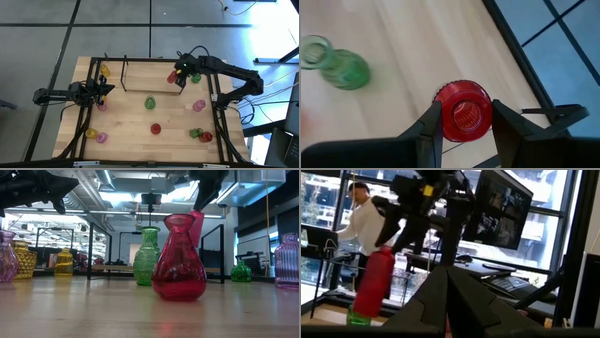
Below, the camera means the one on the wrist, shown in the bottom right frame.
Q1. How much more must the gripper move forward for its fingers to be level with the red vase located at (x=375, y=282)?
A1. 30 centimetres ahead.

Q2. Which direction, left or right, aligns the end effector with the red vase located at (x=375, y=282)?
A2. Easy: left.

